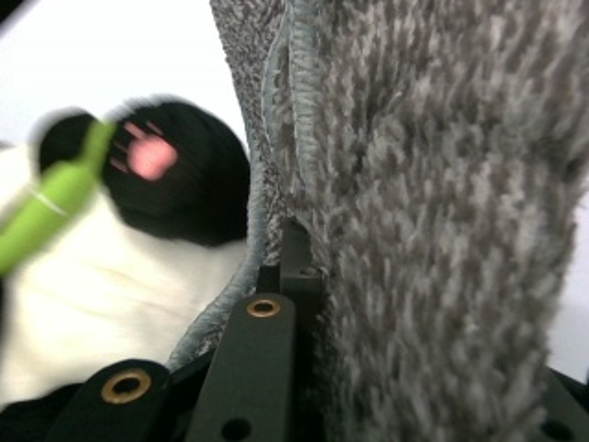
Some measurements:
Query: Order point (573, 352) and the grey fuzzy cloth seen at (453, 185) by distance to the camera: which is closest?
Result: grey fuzzy cloth seen at (453, 185)
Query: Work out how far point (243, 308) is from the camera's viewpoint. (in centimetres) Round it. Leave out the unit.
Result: 8
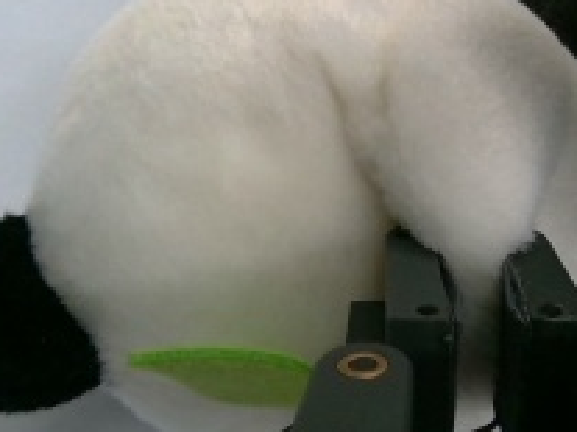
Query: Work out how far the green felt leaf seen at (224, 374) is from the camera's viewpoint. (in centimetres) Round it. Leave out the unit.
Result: 12
